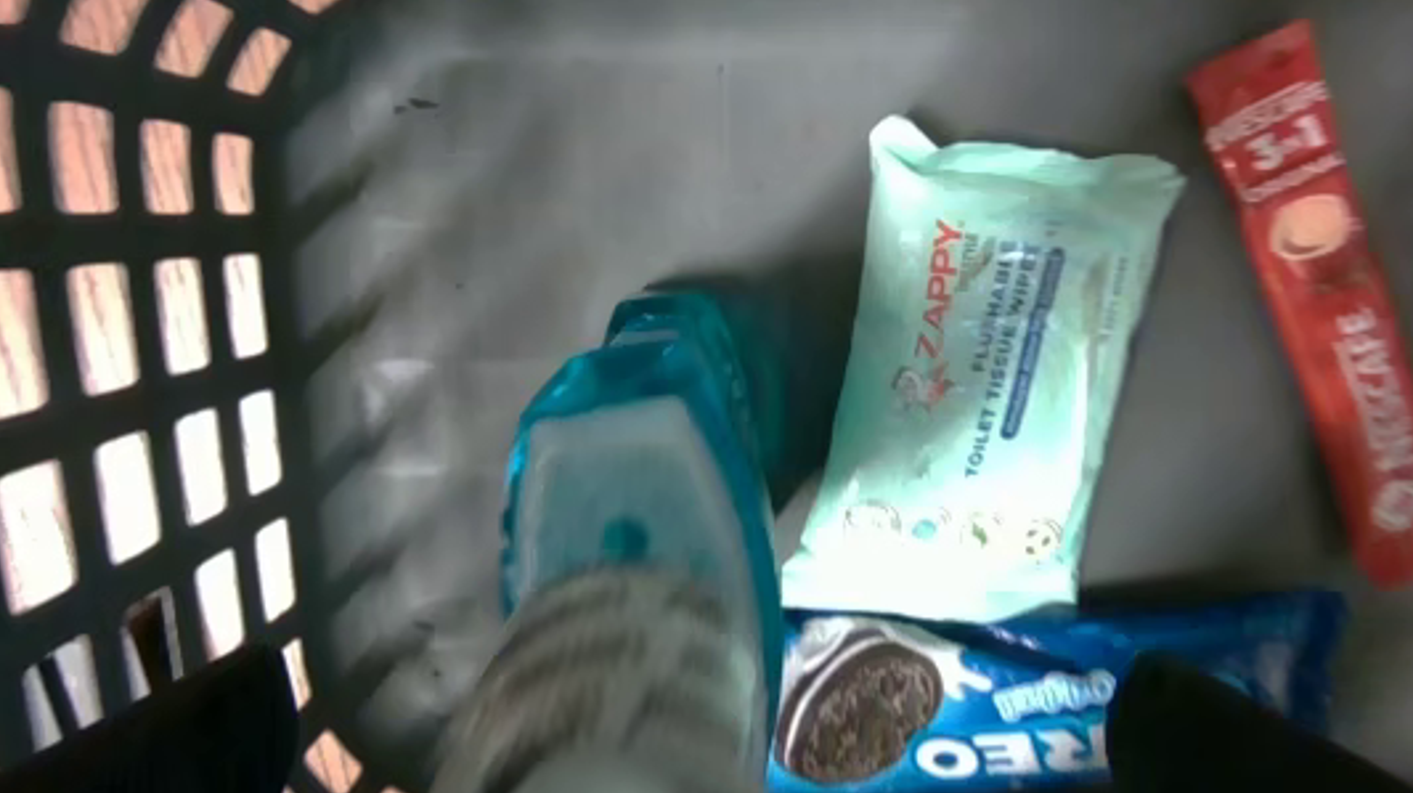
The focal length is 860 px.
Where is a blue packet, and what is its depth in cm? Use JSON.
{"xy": [939, 712], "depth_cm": 23.3}
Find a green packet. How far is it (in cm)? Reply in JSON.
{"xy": [1011, 229], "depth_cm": 20.7}
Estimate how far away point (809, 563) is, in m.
0.233
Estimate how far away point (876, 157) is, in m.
0.212
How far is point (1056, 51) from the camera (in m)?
0.223
